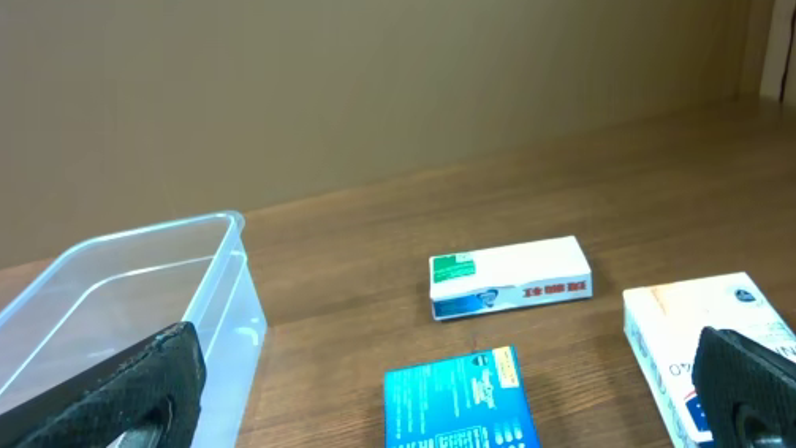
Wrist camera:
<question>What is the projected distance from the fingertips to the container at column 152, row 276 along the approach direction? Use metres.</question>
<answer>0.244 m or so.</answer>
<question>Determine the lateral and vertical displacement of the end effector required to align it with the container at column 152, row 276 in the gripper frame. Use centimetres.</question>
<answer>The gripper should go 23.8 cm left and 17.1 cm down.</answer>
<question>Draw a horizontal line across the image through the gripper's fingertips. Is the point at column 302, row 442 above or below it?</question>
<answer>In the image, the point at column 302, row 442 is below the gripper's fingertips.</answer>
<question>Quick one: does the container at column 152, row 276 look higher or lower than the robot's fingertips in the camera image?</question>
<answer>In the camera image, the container at column 152, row 276 appears higher than the robot's fingertips.</answer>
